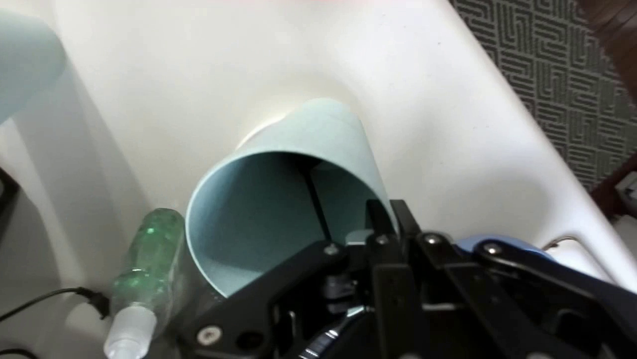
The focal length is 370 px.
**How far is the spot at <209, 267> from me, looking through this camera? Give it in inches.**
6.6 in

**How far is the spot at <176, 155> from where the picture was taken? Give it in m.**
0.334 m

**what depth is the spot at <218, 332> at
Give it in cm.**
8.5 cm

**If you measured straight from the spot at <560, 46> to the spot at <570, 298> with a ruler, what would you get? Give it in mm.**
1564 mm

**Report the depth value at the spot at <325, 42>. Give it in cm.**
31.4 cm

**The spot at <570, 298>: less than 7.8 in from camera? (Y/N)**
Y

